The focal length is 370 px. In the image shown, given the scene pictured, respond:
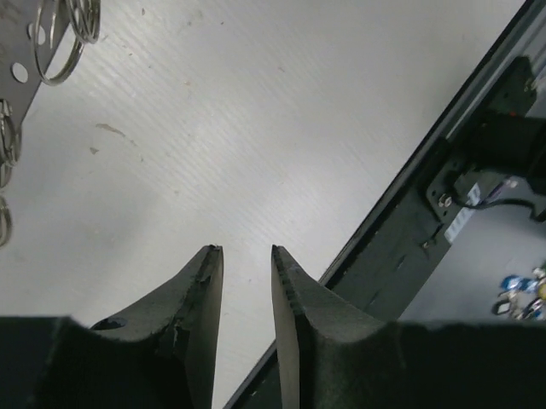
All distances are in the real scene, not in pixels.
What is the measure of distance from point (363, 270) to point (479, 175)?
0.18 meters

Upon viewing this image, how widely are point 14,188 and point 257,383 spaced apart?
27.4 cm

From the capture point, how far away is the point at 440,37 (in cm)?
34.7

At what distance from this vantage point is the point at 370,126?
332 mm

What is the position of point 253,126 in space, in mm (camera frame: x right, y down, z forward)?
(-14, -56, 268)

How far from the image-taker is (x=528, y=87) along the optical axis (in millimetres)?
440

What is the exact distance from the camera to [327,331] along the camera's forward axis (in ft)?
0.23

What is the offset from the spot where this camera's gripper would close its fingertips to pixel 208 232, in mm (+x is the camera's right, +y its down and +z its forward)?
(-37, 1, 124)

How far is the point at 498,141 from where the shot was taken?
0.40m

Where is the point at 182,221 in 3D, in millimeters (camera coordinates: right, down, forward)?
(-64, 12, 259)

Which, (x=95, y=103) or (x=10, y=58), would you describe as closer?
(x=10, y=58)

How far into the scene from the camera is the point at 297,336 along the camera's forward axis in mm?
67

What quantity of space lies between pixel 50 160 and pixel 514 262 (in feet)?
2.11

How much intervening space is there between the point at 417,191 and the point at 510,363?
39.4 centimetres

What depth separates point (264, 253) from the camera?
1.012 ft

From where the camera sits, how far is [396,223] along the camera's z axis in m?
0.40

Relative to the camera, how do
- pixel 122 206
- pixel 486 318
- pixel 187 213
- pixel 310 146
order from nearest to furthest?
1. pixel 122 206
2. pixel 187 213
3. pixel 310 146
4. pixel 486 318

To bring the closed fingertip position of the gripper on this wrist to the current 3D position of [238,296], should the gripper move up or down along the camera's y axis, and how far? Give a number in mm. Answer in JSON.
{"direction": "down", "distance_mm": 57}

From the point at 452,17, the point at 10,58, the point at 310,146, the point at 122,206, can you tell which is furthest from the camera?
the point at 452,17

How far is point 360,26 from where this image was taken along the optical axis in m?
0.29

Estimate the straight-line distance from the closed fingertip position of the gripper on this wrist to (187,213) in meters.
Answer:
0.12

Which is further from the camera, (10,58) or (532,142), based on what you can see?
(532,142)

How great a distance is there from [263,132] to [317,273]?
15.0 centimetres

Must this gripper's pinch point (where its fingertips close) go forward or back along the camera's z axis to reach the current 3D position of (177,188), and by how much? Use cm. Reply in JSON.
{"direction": "forward", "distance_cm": 10.1}

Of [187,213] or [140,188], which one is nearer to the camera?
[140,188]

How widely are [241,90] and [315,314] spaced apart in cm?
20.5

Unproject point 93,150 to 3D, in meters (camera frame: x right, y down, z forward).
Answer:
(-0.107, -0.032, 0.213)
